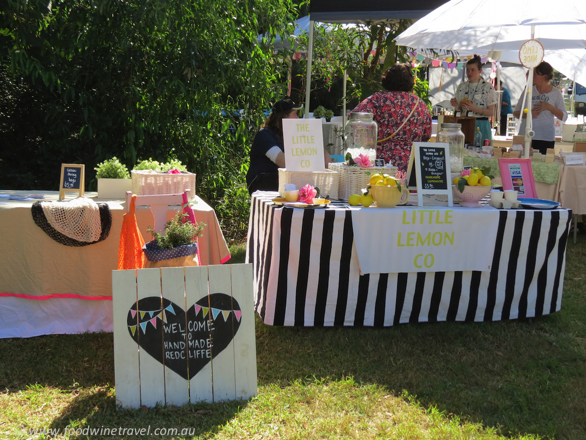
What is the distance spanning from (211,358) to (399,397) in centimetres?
89

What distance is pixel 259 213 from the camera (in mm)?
3383

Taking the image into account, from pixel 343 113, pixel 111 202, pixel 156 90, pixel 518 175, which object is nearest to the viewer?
pixel 111 202

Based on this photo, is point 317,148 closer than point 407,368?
No

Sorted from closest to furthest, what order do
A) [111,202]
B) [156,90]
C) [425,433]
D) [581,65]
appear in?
[425,433] → [111,202] → [156,90] → [581,65]

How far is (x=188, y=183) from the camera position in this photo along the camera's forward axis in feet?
10.7

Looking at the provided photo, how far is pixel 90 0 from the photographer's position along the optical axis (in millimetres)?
4055

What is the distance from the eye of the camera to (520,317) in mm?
3387

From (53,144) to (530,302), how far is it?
4.22 meters

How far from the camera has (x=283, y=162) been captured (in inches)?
161

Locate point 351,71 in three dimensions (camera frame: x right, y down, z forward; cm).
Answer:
(73, -186, 677)

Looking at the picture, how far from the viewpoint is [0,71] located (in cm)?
525

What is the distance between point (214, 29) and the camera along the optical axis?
15.6 ft

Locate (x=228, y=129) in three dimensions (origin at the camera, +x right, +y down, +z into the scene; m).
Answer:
(-0.69, -0.97, 5.80)

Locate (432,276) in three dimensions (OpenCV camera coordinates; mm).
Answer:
(823, 332, 3193)

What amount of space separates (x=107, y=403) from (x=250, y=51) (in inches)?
148

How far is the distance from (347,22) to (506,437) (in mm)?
4471

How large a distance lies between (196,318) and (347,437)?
0.80 m

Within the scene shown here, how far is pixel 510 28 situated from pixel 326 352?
4.52 meters

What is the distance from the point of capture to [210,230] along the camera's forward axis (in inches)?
124

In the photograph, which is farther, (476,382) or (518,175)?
(518,175)

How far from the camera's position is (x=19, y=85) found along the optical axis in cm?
528

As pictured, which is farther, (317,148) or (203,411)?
(317,148)
